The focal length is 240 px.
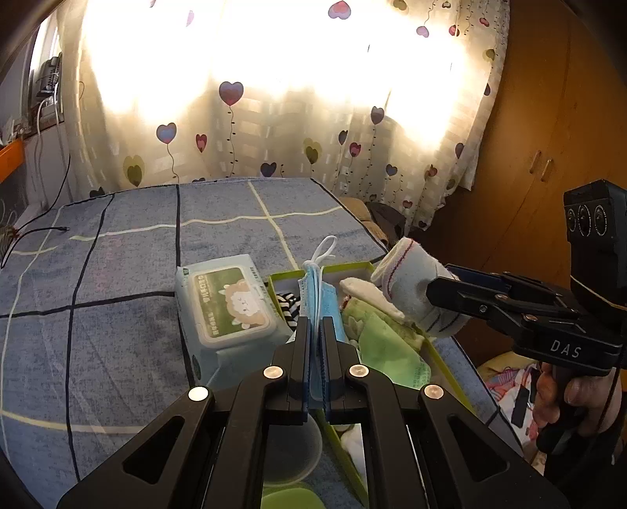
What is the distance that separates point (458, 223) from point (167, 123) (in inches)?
41.37

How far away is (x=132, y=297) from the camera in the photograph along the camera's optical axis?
0.777 feet

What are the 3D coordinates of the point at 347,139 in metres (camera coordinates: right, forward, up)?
(0.107, 0.653, 0.370)

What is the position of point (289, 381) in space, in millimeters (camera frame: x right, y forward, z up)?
(-8, 77, -41)

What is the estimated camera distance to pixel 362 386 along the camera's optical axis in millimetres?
71

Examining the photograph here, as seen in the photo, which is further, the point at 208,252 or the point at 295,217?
the point at 295,217

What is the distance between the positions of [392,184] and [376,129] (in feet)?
0.788

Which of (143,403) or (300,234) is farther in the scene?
(300,234)

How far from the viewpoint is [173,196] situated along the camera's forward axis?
0.418m

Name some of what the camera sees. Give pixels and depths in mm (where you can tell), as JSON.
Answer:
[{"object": "striped sock", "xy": [288, 307], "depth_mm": 251}, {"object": "pale green packet", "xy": [386, 350], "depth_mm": 223}, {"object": "wooden wardrobe", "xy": [549, 137]}, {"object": "bed", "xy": [117, 313], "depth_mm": 216}, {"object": "sunlit curtain", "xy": [274, 117], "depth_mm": 508}, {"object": "rolled cream sock", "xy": [411, 282], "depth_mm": 147}]

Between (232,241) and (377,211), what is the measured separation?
0.683 meters

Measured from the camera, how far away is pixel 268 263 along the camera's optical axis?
1.132 ft

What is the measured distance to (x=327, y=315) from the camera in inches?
5.35

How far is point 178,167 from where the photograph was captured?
0.456 meters

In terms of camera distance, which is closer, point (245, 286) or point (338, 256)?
point (245, 286)

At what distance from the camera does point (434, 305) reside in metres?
0.142

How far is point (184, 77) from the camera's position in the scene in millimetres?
361

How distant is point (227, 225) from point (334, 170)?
1.381 feet
